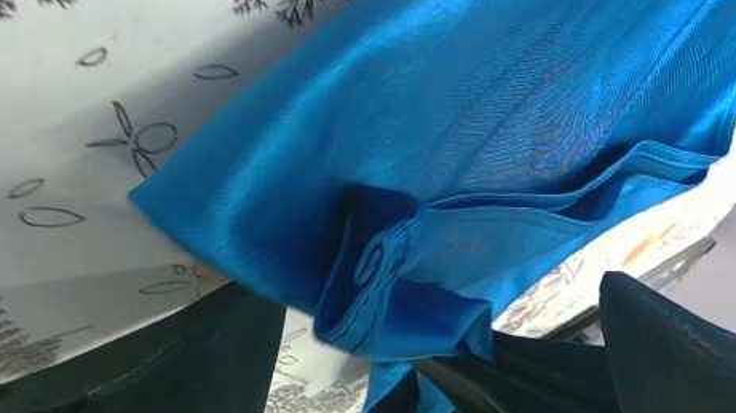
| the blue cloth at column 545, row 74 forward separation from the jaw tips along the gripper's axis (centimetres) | 4.9 |
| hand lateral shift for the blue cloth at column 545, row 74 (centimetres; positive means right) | 2.7 |
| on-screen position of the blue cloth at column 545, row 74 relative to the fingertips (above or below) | above |
